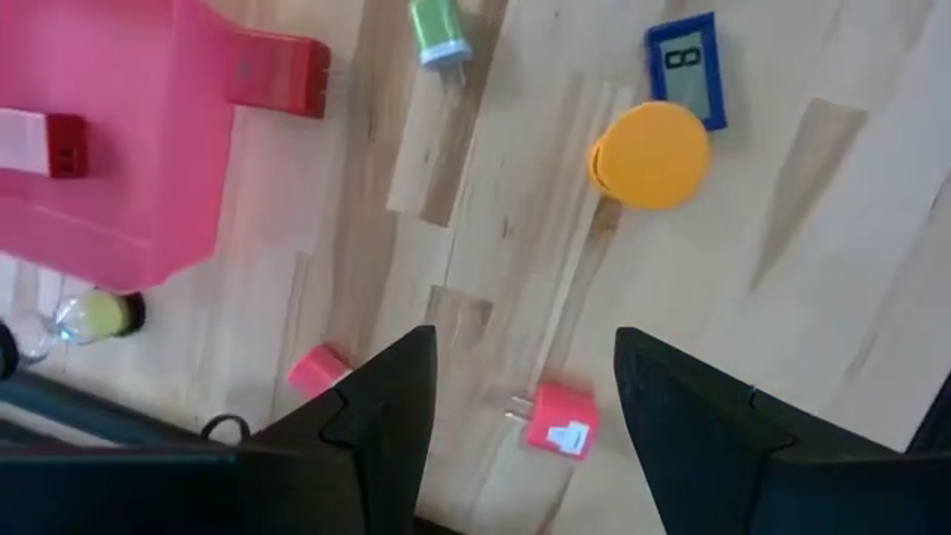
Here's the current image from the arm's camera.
Prompt: After exchanging the two side halves of this picture, would the left half contain the orange-capped hourglass near (650, 153)?
Response: yes

Prompt: Annotating this image, I draw a line starting at the orange-capped hourglass near (650, 153) and ending at the gripper. Does it head left or right?
Response: left

